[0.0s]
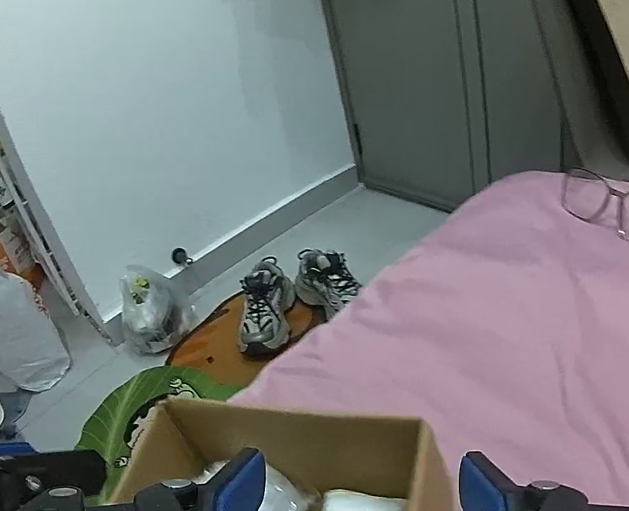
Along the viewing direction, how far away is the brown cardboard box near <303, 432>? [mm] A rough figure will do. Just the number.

259

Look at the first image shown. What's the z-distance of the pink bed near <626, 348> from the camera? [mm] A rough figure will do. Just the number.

332

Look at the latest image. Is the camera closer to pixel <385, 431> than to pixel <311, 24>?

Yes

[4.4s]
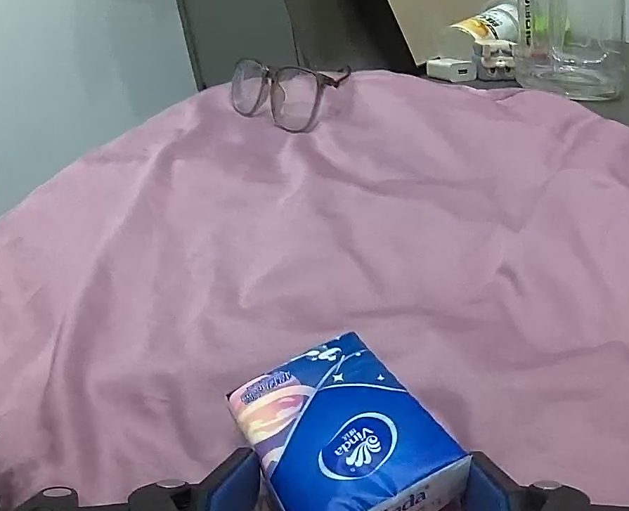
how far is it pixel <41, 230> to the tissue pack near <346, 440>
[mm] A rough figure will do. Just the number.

305

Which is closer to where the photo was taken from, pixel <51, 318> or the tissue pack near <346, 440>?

tissue pack near <346, 440>

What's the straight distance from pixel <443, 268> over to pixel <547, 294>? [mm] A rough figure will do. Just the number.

49

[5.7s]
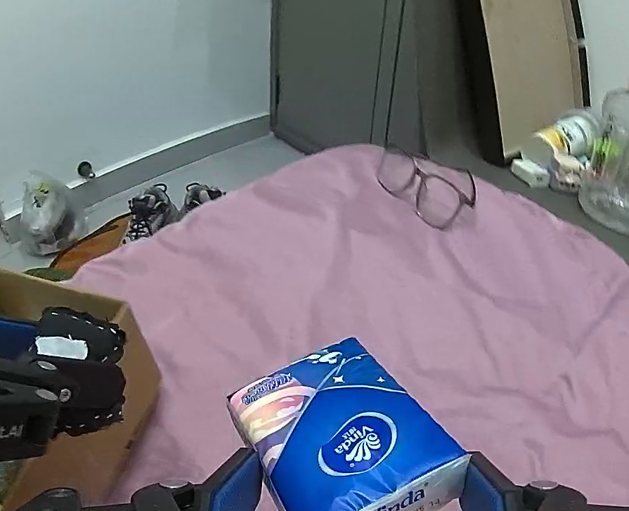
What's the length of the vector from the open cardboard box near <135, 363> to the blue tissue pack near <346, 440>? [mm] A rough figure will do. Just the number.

235

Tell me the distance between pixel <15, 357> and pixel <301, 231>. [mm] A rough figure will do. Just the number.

353

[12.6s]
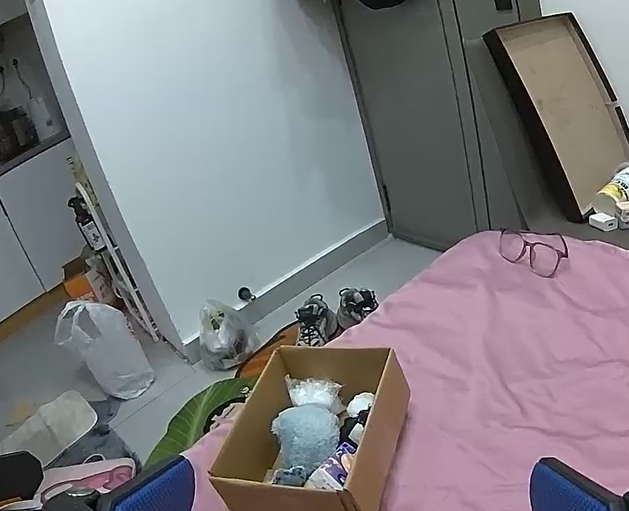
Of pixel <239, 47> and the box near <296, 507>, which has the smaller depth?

box near <296, 507>

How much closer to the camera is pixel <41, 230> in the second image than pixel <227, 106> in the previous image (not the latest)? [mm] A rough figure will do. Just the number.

1274

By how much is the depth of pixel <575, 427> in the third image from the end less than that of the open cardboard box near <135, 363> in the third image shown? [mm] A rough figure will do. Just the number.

173

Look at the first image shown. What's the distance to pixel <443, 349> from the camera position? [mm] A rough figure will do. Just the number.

387

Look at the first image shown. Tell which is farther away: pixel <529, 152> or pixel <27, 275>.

pixel <27, 275>

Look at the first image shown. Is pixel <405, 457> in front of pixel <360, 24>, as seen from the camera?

Yes

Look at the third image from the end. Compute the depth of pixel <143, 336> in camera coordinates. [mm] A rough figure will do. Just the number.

233

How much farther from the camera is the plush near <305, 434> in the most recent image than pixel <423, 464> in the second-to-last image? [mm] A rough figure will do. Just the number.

413

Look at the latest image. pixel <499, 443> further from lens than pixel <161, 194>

No

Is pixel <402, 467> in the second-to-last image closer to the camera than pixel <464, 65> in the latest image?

Yes

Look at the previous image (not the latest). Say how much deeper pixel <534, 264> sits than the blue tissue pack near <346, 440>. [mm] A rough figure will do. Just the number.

358

